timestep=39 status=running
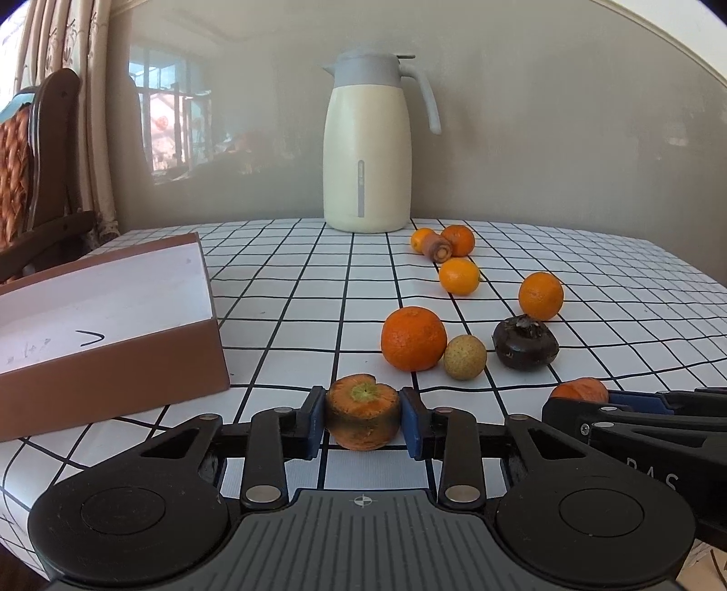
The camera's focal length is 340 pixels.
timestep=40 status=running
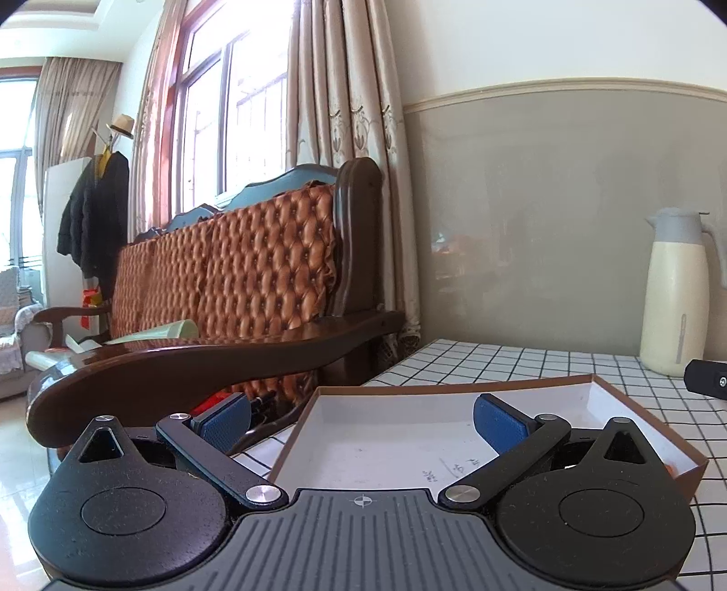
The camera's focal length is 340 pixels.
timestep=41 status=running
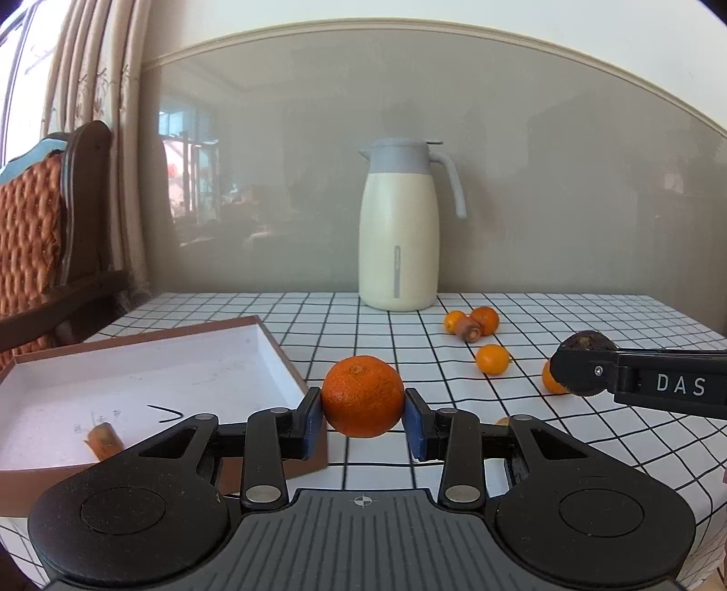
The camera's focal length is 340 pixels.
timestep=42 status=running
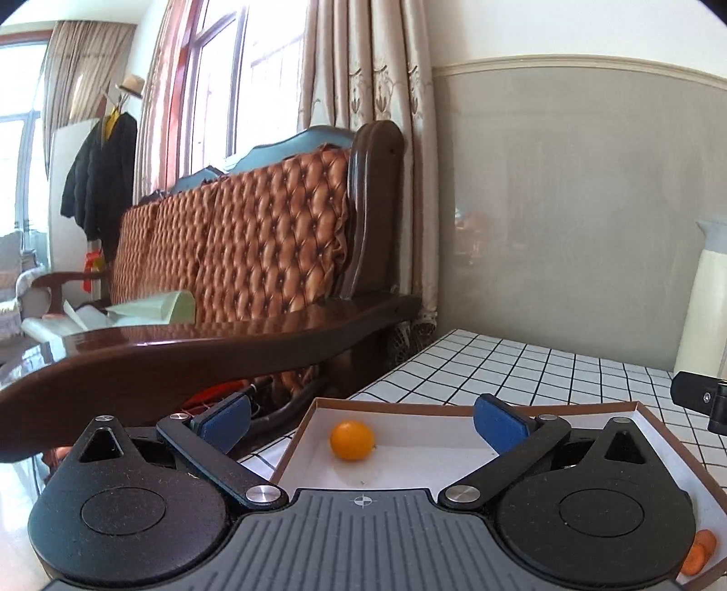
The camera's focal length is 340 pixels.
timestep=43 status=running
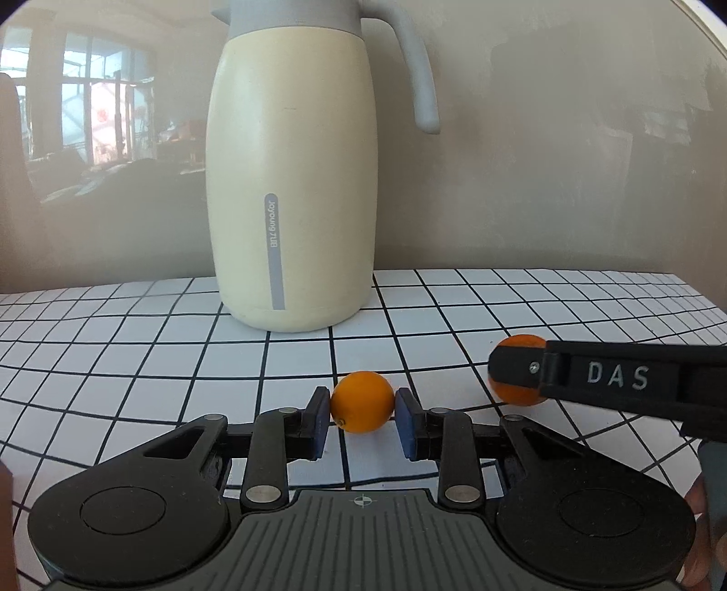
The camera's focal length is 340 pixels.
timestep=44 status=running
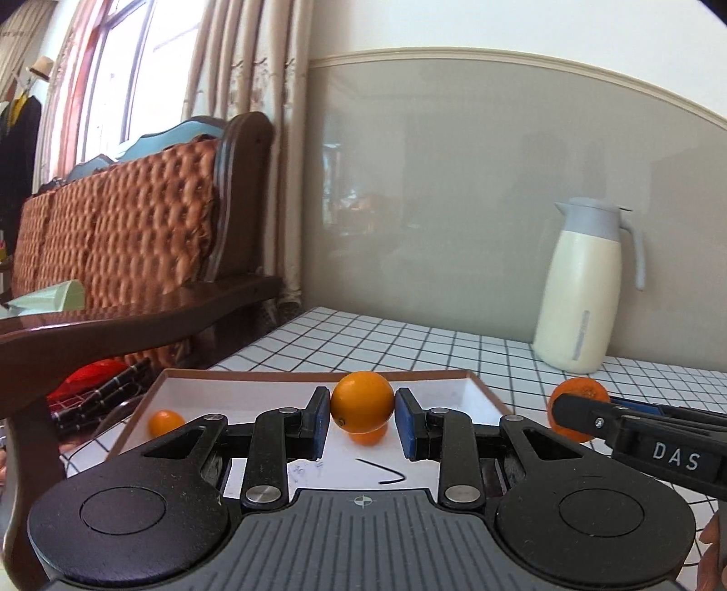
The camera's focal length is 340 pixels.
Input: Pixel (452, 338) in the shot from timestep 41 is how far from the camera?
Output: The camera is 44.0 cm from pixel (452, 338) in the shot from timestep 41.
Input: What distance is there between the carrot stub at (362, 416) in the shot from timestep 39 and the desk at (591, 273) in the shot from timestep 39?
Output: Approximately 38.2 cm.
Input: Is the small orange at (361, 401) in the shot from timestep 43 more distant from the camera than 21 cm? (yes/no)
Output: No.
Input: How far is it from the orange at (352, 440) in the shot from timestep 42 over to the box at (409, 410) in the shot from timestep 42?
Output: They're about 5.7 cm apart.
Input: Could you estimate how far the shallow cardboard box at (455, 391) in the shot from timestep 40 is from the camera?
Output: The shallow cardboard box at (455, 391) in the shot from timestep 40 sits about 35.6 cm away.
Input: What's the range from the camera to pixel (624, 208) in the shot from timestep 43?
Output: 37.8 cm or so.
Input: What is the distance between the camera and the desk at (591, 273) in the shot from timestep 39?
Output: The desk at (591, 273) in the shot from timestep 39 sits about 36.1 cm away.
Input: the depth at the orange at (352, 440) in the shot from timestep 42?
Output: I'd say 27.1 cm.
